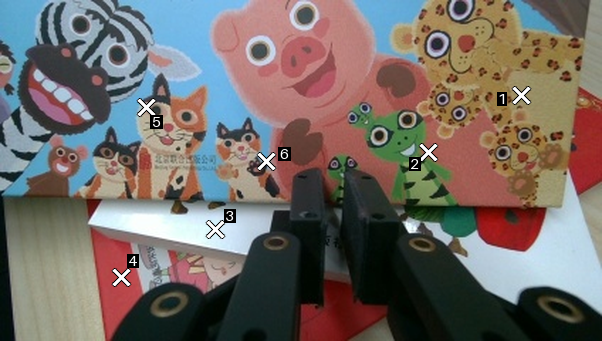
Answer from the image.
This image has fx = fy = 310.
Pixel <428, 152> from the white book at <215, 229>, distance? 7.1 cm.
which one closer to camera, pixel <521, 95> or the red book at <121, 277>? Pixel <521, 95>.
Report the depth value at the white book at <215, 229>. 9.8 cm.
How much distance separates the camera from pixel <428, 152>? 9.5 cm.
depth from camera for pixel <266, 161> 9.7 cm.
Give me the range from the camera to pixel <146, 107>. 9.7 cm.
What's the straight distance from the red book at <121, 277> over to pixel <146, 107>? 6.5 cm.
